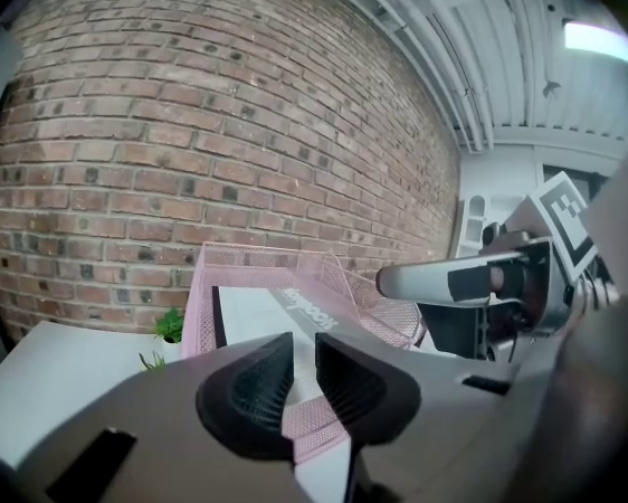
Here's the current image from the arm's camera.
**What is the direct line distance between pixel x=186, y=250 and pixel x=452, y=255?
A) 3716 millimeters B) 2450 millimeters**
B)

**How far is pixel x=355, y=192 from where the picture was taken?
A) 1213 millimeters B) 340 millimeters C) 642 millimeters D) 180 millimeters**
C)

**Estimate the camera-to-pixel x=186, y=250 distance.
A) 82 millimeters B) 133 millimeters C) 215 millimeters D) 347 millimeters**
D)

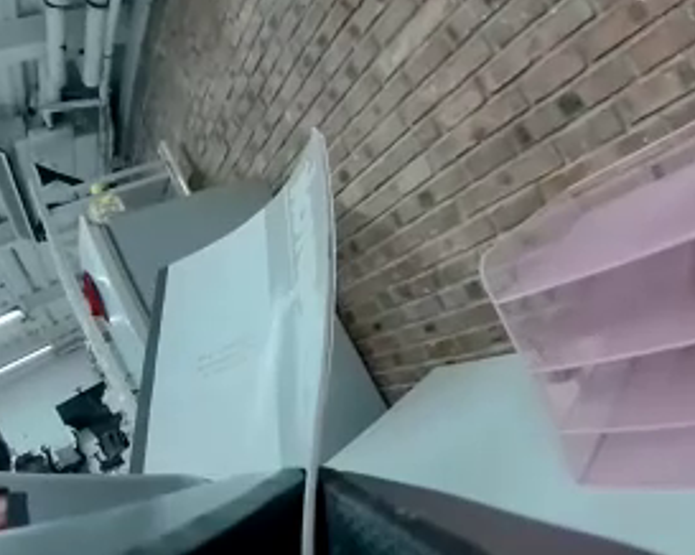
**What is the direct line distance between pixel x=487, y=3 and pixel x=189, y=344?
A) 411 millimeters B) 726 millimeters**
B)

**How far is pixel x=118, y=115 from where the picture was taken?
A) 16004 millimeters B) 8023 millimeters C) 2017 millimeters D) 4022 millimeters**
C)

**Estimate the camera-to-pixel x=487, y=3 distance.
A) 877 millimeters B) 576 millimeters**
B)

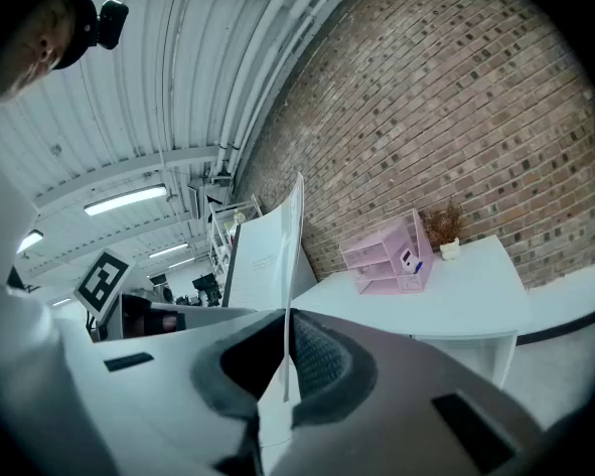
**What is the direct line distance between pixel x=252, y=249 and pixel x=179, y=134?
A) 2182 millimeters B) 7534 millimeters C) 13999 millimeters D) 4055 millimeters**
A)

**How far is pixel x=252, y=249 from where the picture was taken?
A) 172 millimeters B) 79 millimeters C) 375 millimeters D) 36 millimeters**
A)

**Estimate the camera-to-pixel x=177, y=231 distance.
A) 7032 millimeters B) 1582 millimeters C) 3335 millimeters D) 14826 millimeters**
C)

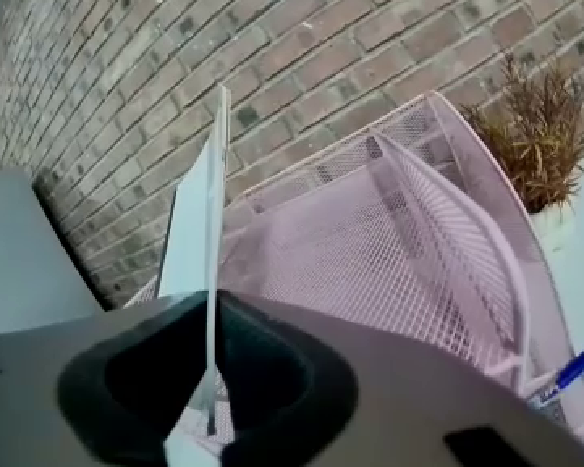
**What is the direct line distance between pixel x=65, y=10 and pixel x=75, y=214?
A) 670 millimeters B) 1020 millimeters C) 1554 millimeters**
A)

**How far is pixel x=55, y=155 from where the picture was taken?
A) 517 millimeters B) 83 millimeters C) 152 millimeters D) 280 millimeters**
A)

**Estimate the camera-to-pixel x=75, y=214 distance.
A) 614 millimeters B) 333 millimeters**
A)

